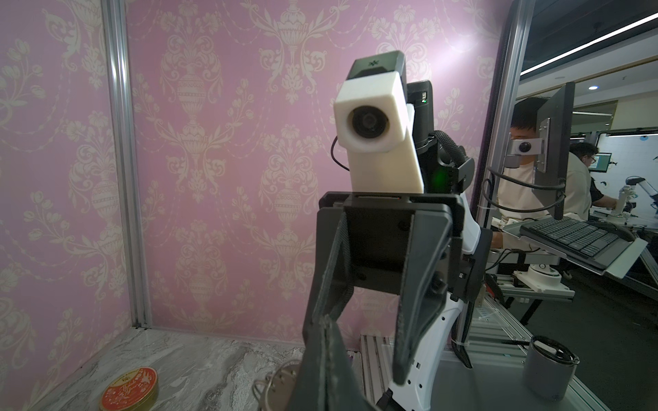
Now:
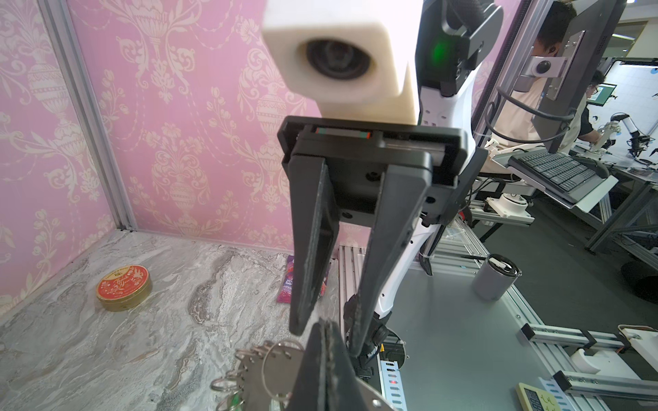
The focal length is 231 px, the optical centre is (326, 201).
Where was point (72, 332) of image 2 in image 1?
out of view
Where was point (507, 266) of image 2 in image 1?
[558, 351]
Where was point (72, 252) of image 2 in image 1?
[84, 355]
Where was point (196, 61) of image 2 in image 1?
[226, 168]
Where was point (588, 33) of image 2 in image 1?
[552, 119]
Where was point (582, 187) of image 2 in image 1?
[607, 252]
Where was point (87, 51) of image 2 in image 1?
[141, 168]
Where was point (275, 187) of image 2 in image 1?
[290, 273]
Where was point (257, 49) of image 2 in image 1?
[277, 155]
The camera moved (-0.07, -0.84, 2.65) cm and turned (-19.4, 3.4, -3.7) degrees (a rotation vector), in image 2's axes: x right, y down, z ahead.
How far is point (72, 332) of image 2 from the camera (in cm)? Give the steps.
In image 1: out of view, so can't triangulate
Estimated depth: about 48.1 cm
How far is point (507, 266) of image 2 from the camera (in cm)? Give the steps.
In image 1: (558, 351)
Lens distortion: small, but non-square pixels can throw off triangulation
Estimated depth: about 67.4 cm
